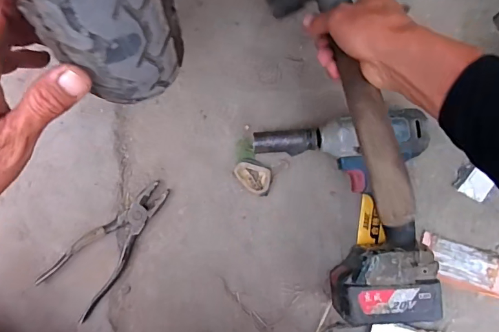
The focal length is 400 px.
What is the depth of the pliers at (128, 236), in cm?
51.9
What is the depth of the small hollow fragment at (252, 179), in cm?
51.9
